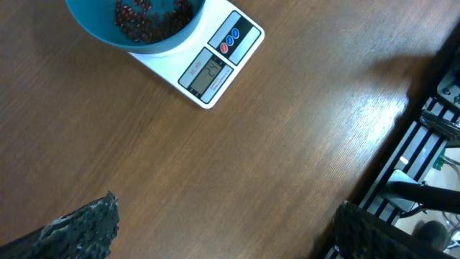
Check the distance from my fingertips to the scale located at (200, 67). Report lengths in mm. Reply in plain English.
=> The gap is 283 millimetres.
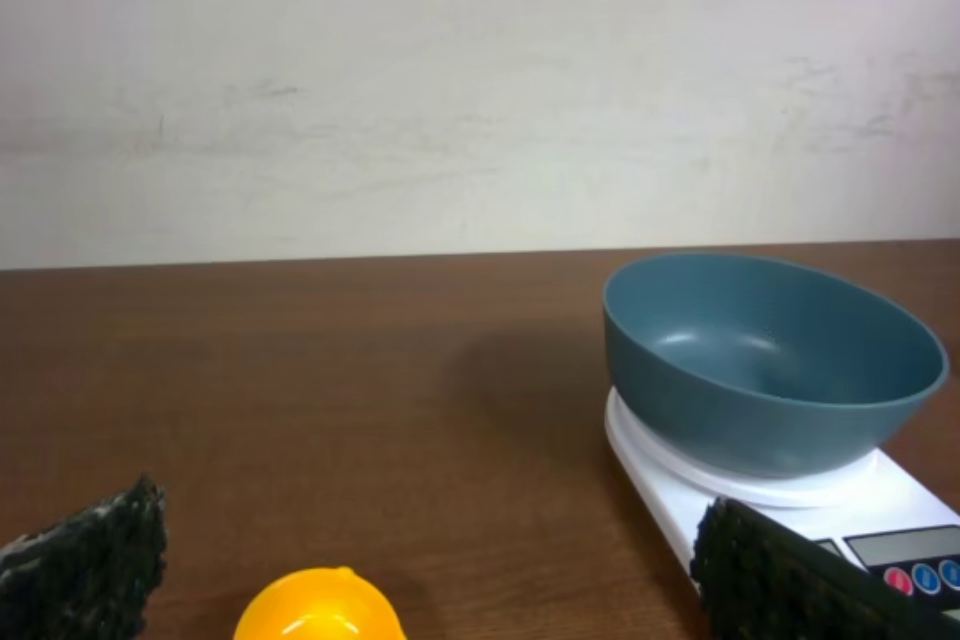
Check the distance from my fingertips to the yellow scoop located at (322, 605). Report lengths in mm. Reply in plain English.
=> The gap is 175 millimetres.
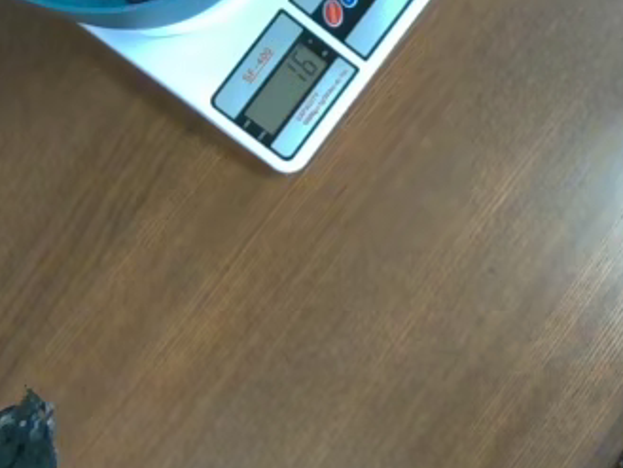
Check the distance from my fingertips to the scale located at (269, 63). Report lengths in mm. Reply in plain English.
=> The gap is 283 millimetres.
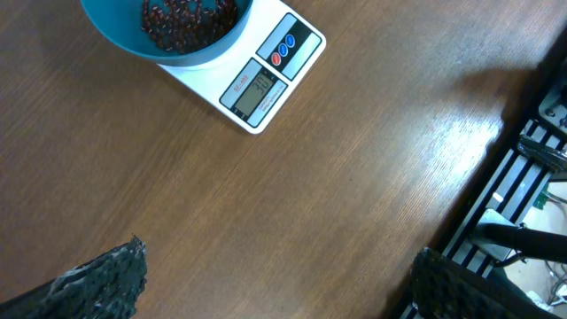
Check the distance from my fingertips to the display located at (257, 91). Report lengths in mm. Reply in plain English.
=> The gap is 278 millimetres.
